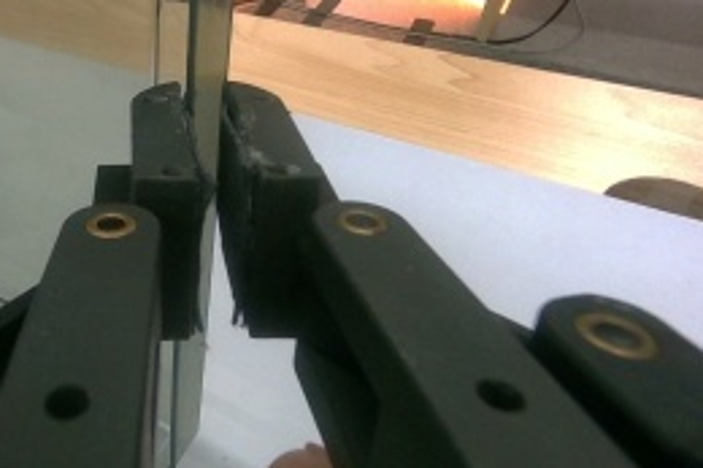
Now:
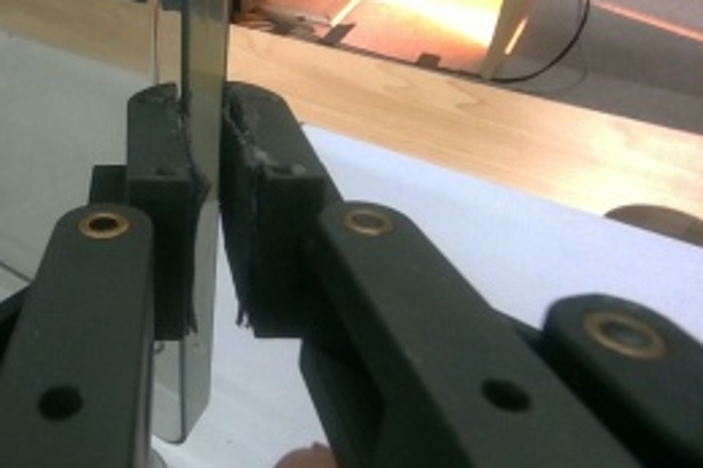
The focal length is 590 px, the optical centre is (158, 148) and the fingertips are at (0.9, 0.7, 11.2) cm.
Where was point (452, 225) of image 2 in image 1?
[449, 212]
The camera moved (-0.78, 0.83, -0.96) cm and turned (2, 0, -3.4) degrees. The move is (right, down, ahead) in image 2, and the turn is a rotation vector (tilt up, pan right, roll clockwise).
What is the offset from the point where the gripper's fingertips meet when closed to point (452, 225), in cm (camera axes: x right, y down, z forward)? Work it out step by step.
Match in image 1: (449, 212)
Lens distortion: small
Without the rotation = (449, 212) rotated by (-2, 0, 3.4) degrees = (445, 250)
Parallax in y = 250 - 225 = 25 px
Pixels from centre = 250 - 148 = 102 px
Depth = (focal length * move down - pixels from centre * move ahead) / parallax = (590 * 0.83 - 102 * (-0.96)) / 25 = (489.7 - (-97.92)) / 25 = 587.62 / 25 = 23.5 cm
Right of the camera = (x - centre x) * depth / focal length = (452 - 158) * 23.5 / 590 = 11.7 cm
Down from the camera = (y - centre y) * depth / focal length = (225 - 148) * 23.5 / 590 = 3.1 cm
From the fingertips = (right, down, depth) - fingertips = (11.7, 3.1, 23.5) - (0.9, 0.7, 11.2) = (10.8, 2.4, 12.3) cm
Would the fingertips close on that exact spot? no
